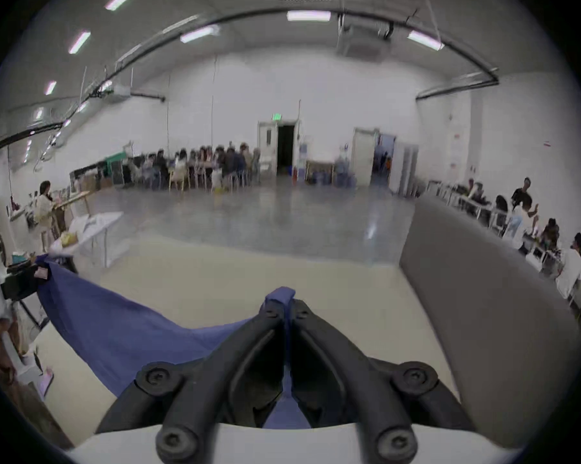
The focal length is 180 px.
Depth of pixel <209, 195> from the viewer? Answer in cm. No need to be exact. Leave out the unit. 437
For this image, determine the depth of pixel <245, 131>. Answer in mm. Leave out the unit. 6269
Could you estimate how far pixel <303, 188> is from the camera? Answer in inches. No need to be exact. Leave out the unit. 220
